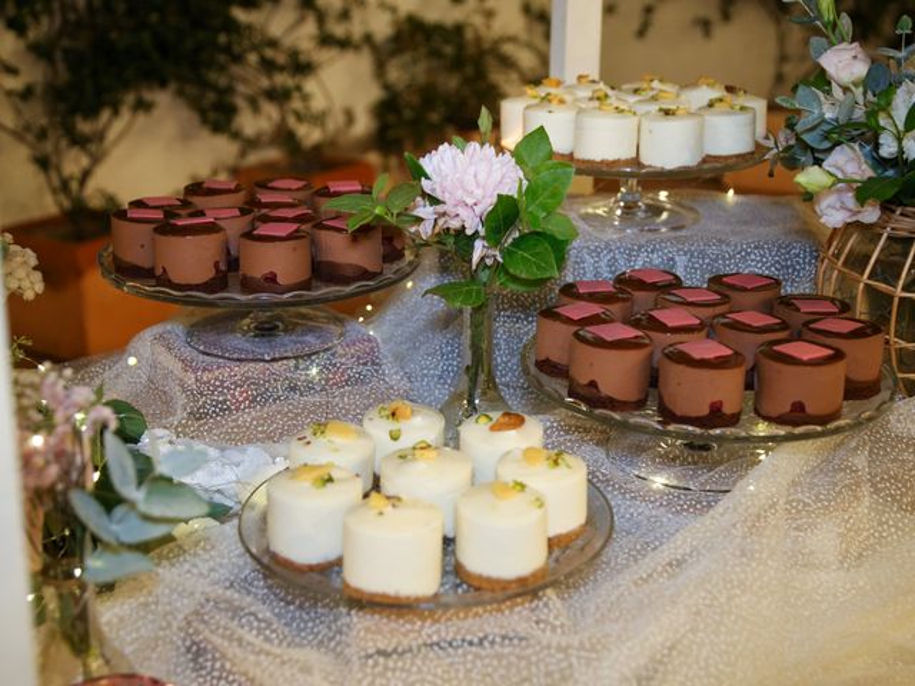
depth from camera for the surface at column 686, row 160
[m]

1.71m

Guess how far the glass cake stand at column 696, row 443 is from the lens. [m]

1.48m

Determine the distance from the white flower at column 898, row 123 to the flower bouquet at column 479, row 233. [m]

0.32m

